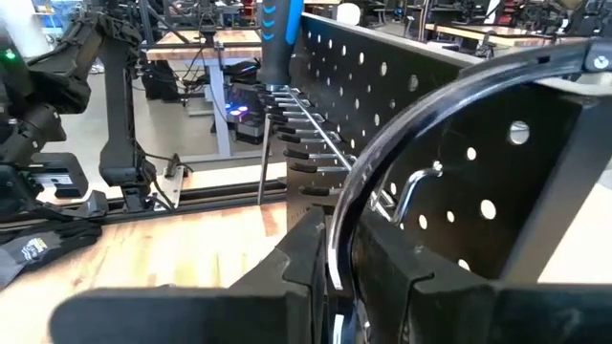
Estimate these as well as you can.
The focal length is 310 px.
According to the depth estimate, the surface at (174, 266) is 57.7 cm from the camera.
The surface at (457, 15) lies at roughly 347.1 cm from the camera.
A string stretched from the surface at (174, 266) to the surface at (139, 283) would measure 6.3 cm.
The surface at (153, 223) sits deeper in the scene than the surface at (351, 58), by 50.7 cm.
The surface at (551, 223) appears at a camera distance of 8.5 cm.
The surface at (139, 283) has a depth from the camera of 54.1 cm.
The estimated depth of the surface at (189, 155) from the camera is 248.5 cm.
